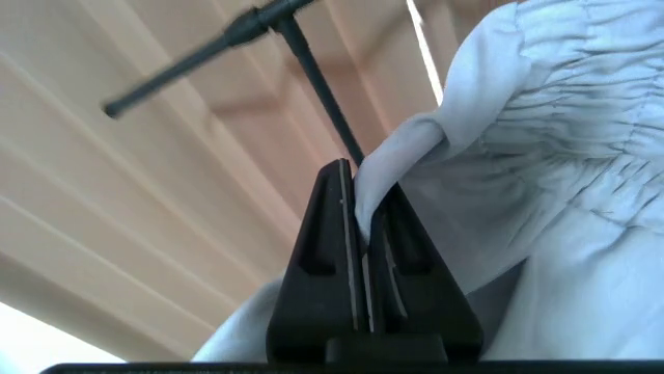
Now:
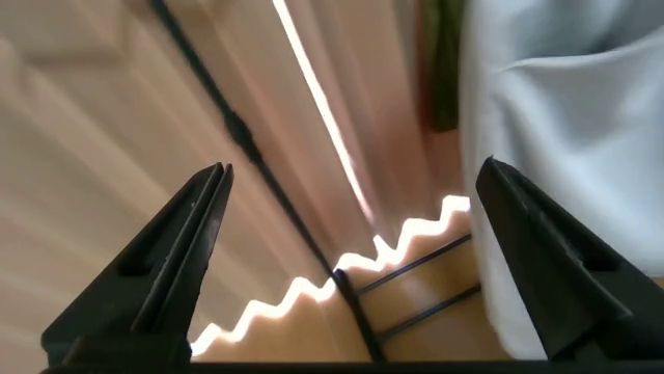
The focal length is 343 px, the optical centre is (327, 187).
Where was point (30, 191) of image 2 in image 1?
[199, 205]
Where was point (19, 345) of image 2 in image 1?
[178, 313]
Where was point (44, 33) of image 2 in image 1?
[225, 89]
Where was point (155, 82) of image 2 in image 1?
[301, 122]
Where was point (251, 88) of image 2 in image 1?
[386, 129]
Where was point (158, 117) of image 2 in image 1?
[300, 152]
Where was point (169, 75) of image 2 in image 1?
[315, 121]
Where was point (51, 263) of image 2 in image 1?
[206, 259]
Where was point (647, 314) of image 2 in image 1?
on the gripper
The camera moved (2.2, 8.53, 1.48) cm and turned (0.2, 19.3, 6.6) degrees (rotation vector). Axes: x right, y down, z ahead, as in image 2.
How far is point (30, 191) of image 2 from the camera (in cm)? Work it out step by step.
In image 1: (199, 205)
Lens distortion: small
Corrected for the turn = (199, 205) rotated by (-0.2, -19.3, -6.6) degrees = (46, 236)
Disparity in y = 236 - 191 = 45 px
Pixels from centre = 236 - 187 = 49 px
Depth = (focal length * move down - pixels from centre * move ahead) / disparity = (343 * 8.53 - 49 * 1.48) / 45 = (2925.79 - 72.52) / 45 = 2853.27 / 45 = 63.4 cm
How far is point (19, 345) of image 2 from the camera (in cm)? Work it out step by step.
In image 1: (178, 313)
Lens distortion: small
Corrected for the turn = (178, 313) rotated by (-0.2, -19.3, -6.6) degrees = (31, 373)
Disparity in y = 373 - 345 = 28 px
Pixels from centre = 373 - 187 = 186 px
Depth = (focal length * move down - pixels from centre * move ahead) / disparity = (343 * 8.53 - 186 * 1.48) / 28 = (2925.79 - 275.28) / 28 = 2650.51 / 28 = 94.7 cm
